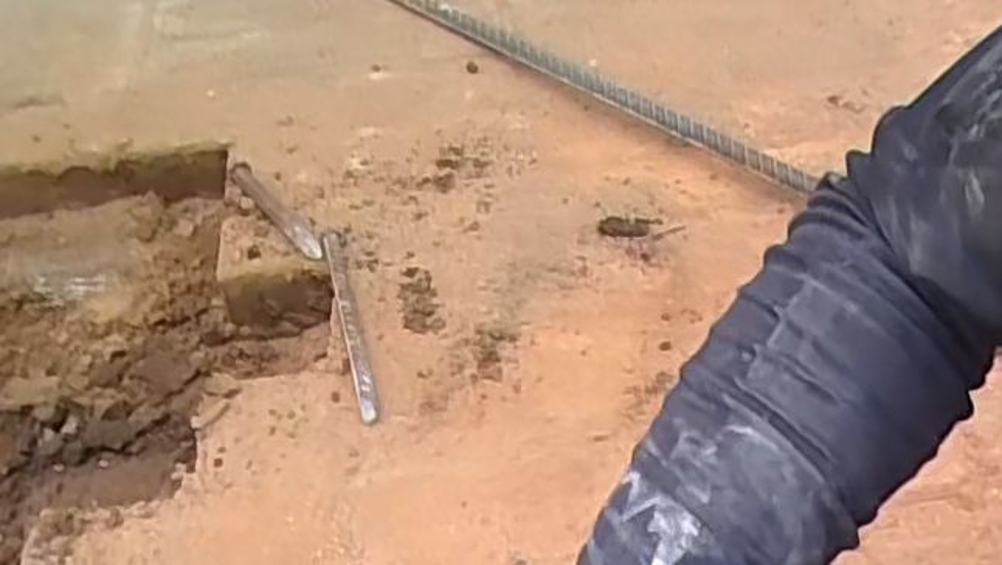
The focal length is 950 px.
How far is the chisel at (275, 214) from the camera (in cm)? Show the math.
Endpoints: (234, 164), (324, 257)
Physical size: about 12.0 cm
Size in the image = sqrt((324 - 234)^2 + (257 - 164)^2) = 129 px
Distance from the camera = focal length * physical size / size in the image = 950 * 12.0 / 129 = 88.4 cm
